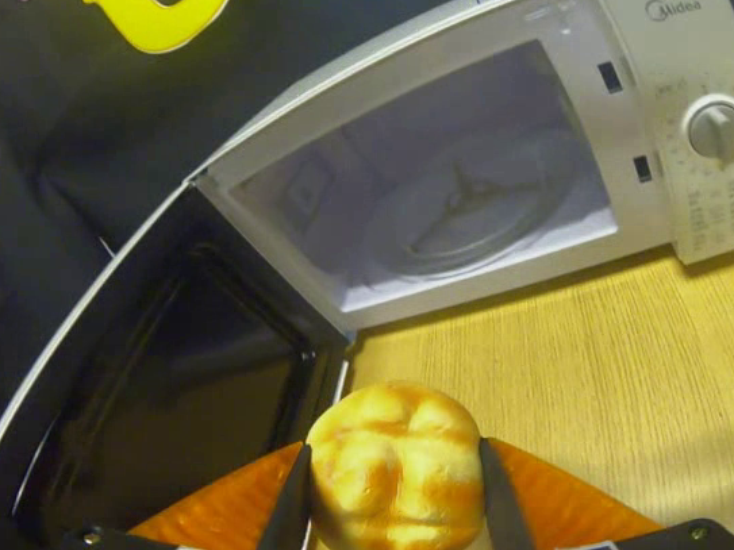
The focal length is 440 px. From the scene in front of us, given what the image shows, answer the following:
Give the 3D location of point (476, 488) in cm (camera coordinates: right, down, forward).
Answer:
(3.2, 7.3, 11.5)

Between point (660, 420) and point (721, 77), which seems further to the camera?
point (660, 420)

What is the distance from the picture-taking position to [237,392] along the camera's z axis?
295 millimetres

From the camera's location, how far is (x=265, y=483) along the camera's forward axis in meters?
0.11

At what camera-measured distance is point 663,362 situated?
0.761 ft

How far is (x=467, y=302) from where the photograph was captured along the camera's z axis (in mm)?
386

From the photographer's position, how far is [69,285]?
838 millimetres

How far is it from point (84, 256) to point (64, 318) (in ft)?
0.57

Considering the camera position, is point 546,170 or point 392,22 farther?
point 392,22

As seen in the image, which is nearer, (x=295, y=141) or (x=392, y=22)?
(x=295, y=141)

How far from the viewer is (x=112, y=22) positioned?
0.58m

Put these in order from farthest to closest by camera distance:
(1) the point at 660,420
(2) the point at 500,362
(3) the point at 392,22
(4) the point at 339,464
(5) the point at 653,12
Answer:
1. (3) the point at 392,22
2. (2) the point at 500,362
3. (1) the point at 660,420
4. (5) the point at 653,12
5. (4) the point at 339,464

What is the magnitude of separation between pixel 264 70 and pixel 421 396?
26.09 inches

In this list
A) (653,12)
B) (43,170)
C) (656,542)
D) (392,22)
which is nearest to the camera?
(656,542)

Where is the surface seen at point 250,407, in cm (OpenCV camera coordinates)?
(-8.5, 10.9, 29.8)

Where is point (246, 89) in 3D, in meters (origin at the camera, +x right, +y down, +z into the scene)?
(-0.203, -0.348, 0.653)

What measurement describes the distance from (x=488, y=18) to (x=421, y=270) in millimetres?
253

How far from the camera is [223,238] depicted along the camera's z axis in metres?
0.34

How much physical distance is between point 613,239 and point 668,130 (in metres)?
0.11

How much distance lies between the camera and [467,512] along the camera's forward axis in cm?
10.9

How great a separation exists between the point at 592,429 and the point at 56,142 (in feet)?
3.61

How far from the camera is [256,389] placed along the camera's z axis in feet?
1.02

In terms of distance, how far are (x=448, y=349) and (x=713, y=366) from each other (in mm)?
210
